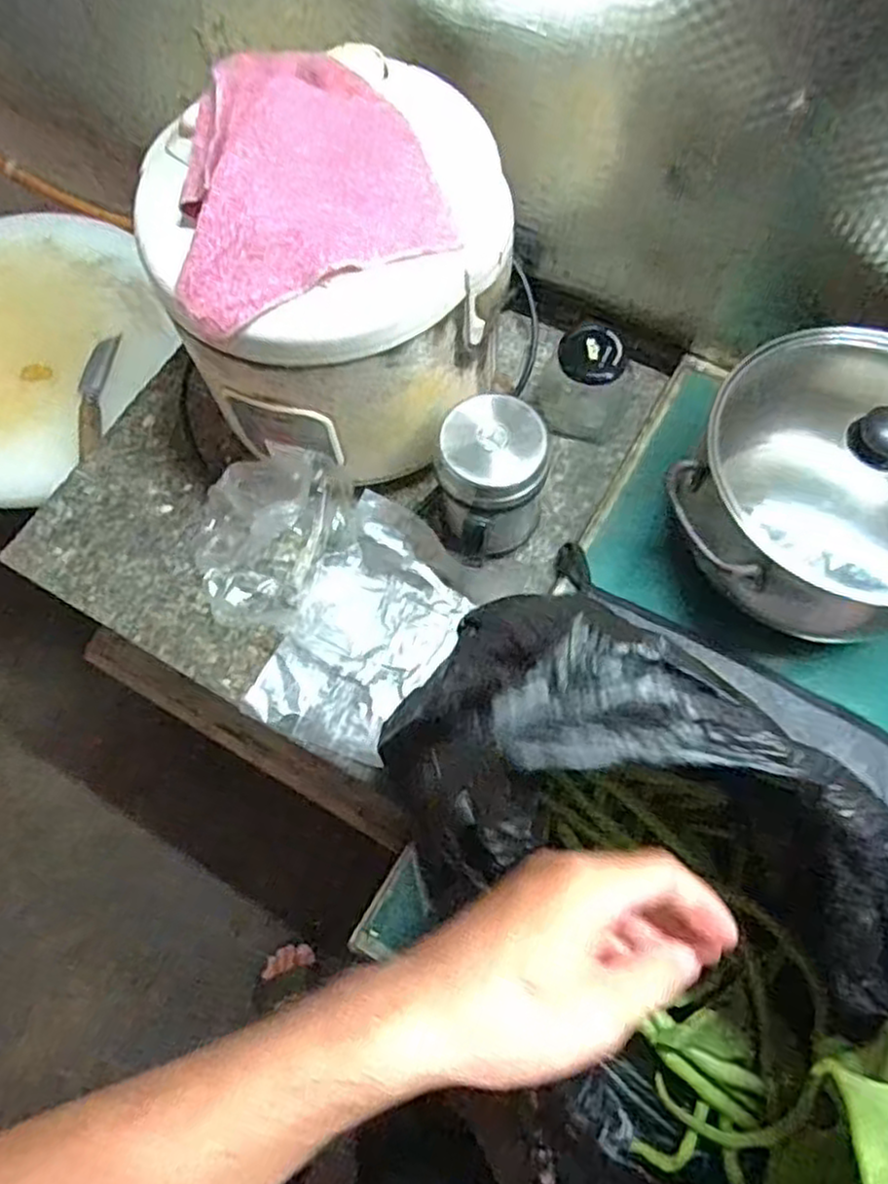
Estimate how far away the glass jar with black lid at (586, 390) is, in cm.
65.8
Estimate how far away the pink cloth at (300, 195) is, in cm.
48.5
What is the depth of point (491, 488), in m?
0.558
